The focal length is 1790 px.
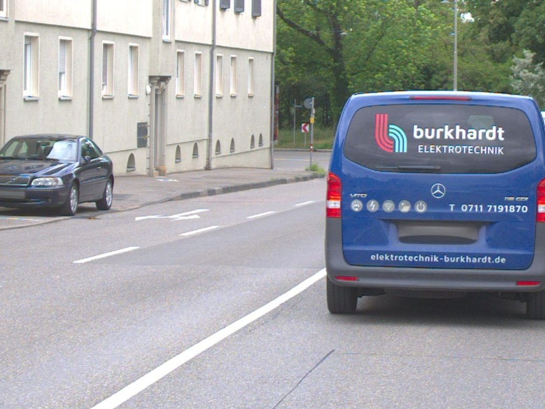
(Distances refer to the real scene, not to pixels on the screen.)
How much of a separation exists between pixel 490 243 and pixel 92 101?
31134mm

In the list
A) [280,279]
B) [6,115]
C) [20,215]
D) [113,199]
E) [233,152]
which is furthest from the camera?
[233,152]

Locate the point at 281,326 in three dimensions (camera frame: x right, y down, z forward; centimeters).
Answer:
(7, 94, 1398)

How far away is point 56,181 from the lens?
3057 cm

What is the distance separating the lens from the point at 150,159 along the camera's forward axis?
50.5 m

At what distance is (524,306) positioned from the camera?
14.4 meters

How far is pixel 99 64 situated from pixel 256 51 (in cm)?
2268

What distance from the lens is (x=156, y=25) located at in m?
50.0

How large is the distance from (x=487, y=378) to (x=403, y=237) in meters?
2.57

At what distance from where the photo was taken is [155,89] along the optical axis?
1990 inches

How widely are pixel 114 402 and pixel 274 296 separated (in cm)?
670

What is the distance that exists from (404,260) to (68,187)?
695 inches

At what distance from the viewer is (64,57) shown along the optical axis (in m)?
41.4

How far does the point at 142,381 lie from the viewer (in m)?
10.8

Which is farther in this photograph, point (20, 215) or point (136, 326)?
point (20, 215)

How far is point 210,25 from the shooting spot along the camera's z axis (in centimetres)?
5808

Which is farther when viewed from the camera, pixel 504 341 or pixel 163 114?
pixel 163 114

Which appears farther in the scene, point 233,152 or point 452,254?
point 233,152

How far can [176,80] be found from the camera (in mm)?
53219

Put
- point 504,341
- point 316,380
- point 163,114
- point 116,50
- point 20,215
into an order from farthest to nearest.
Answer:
point 163,114 → point 116,50 → point 20,215 → point 504,341 → point 316,380

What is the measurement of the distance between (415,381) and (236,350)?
180 cm

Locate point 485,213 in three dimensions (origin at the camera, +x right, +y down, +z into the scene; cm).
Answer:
(160, 7, 1352)

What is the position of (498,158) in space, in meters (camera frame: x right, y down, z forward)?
(1.70, -0.35, 13.53)
